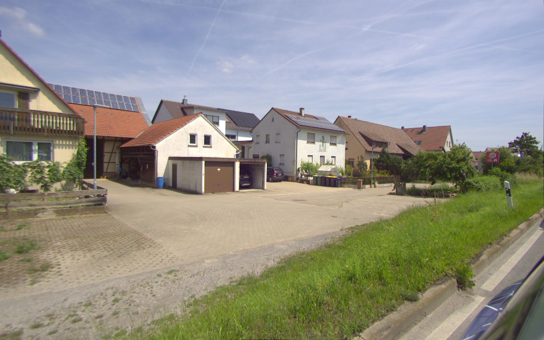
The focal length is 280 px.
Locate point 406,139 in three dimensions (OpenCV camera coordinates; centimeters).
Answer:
(2934, -560, 5989)

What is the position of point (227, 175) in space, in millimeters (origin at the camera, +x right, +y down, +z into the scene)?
(-3054, 652, 21158)

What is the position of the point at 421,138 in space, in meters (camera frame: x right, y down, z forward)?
(39.08, -6.93, 71.60)

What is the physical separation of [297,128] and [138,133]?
18.7 meters

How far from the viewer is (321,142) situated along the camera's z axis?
3760 cm

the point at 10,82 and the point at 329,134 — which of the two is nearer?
the point at 10,82

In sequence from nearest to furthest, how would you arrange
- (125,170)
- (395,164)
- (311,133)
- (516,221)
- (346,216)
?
(516,221)
(346,216)
(125,170)
(311,133)
(395,164)

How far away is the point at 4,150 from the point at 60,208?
7864 mm

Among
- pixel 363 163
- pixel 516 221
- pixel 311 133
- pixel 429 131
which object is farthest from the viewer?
pixel 429 131

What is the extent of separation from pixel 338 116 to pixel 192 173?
34253mm

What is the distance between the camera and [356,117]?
5343 centimetres

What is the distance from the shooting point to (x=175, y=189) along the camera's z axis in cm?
2225

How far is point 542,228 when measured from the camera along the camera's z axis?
7064 millimetres

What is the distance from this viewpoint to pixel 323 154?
37.9 metres

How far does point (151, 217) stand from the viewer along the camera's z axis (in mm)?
10345

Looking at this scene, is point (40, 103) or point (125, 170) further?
point (125, 170)

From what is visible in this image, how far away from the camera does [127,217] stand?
34.5 feet

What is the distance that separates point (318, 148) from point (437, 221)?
28327mm

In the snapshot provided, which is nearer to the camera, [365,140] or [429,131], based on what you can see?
[365,140]

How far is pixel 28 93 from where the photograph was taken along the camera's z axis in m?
16.6

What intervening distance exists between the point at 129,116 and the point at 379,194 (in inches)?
1181

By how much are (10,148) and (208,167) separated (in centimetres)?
1082

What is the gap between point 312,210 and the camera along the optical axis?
12984 mm
